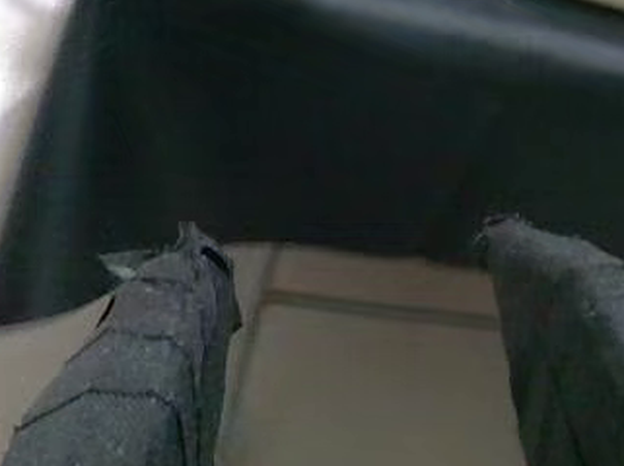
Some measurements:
- the surface at (115, 30) distance from lens: 21 cm
- the surface at (432, 30) or the surface at (525, 290) farther away: the surface at (432, 30)
- which nearer the surface at (127, 404) or the surface at (55, 113): the surface at (127, 404)
- the surface at (545, 379) distance from viewpoint: 8 cm
- distance from camera to the surface at (543, 270): 9 cm
- range the surface at (115, 30) to the surface at (55, 113): 4 cm
